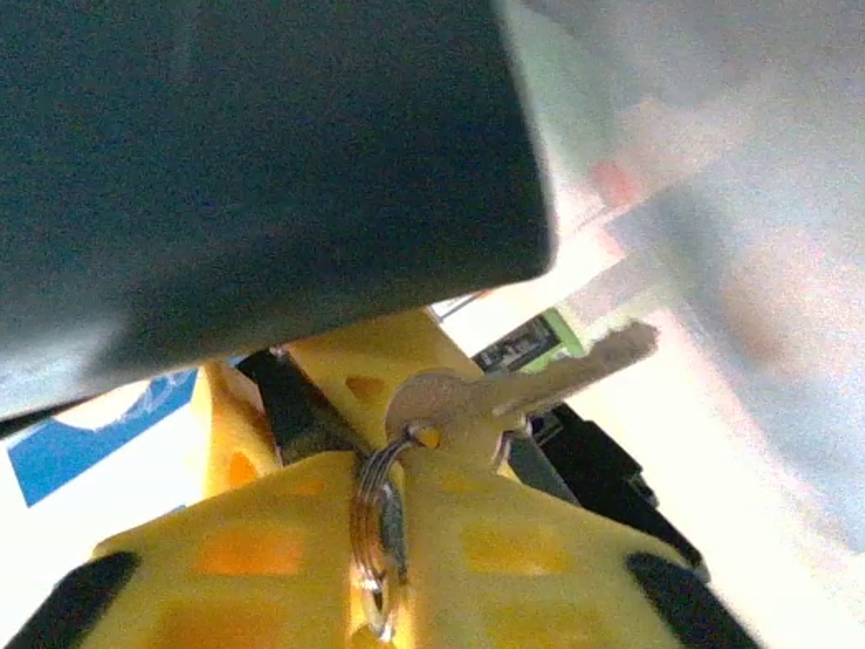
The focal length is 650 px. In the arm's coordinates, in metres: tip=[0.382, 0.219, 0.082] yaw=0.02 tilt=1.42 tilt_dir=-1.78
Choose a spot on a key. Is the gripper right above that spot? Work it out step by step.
Key: at (472, 416)
Where the gripper would land: (826, 212)
Error right in the image: about 0.004 m
Error up in the image: about -0.012 m
Image right, in the arm's axes = (cos(yaw), sin(yaw)) = (cos(0.02), sin(0.02)) = (1.000, 0.020)
Image up, in the arm's axes = (-sin(yaw), cos(yaw)) = (-0.020, 1.000)
Move = error right * image right + error up * image up = 0.004 * (1.000, 0.020) + (-0.012) * (-0.020, 1.000) = (0.004, -0.012) m
Goal = tip + move = (0.382, 0.219) + (0.004, -0.012) = (0.386, 0.207) m
Length of the move = sqrt(0.004^2 + (-0.012)^2) = 0.013 m
Lined up (within 0.02 m)? 0.013 < 0.02, so yes
